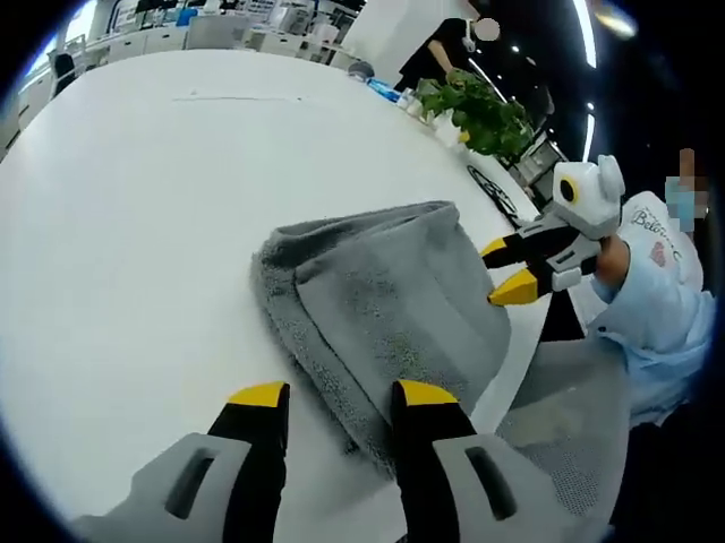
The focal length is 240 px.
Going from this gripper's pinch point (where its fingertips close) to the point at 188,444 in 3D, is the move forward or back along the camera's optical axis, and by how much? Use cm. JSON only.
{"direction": "back", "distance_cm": 7.9}

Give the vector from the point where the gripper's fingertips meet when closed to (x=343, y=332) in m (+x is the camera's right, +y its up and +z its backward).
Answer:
(-0.004, 0.020, -0.003)

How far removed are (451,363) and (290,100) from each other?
47.0cm

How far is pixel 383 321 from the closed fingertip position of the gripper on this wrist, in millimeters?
32

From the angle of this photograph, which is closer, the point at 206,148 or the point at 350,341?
the point at 350,341

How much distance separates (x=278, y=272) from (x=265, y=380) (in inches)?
2.59

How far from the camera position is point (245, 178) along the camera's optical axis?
19.6cm

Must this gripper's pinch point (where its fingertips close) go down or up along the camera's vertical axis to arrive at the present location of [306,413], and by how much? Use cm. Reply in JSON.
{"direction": "down", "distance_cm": 3.1}

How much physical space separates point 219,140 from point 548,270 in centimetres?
36.1

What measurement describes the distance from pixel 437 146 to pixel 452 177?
184 mm

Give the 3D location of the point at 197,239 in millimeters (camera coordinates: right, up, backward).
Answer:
(-115, 27, -146)

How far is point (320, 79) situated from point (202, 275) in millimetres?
683

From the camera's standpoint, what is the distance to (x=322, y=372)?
4.49 inches

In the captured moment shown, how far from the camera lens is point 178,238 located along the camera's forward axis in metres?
0.138

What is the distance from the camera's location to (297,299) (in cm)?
13.6

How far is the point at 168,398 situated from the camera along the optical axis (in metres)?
0.089

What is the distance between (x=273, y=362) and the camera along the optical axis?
0.133 meters

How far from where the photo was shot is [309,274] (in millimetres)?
139

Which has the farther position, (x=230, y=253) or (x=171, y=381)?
(x=230, y=253)

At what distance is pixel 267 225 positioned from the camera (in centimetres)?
18.2

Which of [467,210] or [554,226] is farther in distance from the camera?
[467,210]

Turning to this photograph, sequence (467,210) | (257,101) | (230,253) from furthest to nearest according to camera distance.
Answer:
(467,210) → (257,101) → (230,253)

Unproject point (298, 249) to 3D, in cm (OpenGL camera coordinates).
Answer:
(-3.5, 1.6, -14.2)

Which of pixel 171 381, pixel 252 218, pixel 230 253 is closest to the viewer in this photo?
pixel 171 381

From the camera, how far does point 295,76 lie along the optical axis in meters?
0.455

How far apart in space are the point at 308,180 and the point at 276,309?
158mm

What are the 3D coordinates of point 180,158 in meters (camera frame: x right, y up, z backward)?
(-0.175, 0.117, -0.170)
